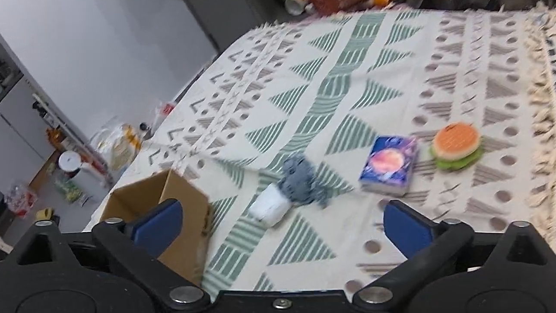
Input: If a scanner bar swept this photo starting at its right side, which would it pass over later, the blue tissue pack or the white soft roll?
Output: the white soft roll
Input: If the two objects switched spots, which would shift right in the camera's view, the white soft roll or the blue tissue pack?
Output: the white soft roll
Input: Pushing a blind up over this picture from the bottom, which disappears first: the white soft roll or the plush burger?
Output: the white soft roll
Input: Picture a shutter sliding up over the image from the bottom. Which gets covered first: the plush burger or the white soft roll?
Output: the white soft roll
